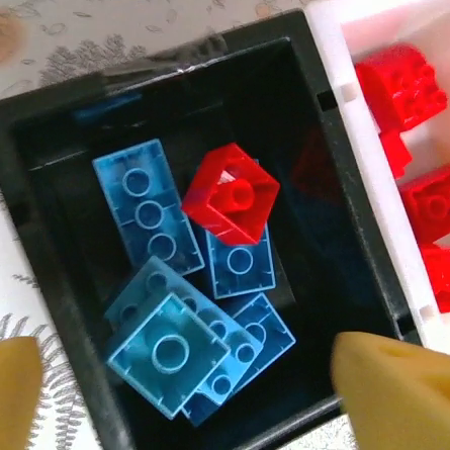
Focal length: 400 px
### If the small blue brick at (154, 278) drifted to the right in the image and the red lego at (231, 196) didn't move, would the two get closer horizontally?
yes

### To swap the places of the red lego at (231, 196) and the small blue brick at (154, 278), which way in the image must the red lego at (231, 196) move, left or right?
left

### To crop the small blue brick at (154, 278) out of the photo while keeping the red lego at (231, 196), which edge should you trim from: bottom or top?
bottom

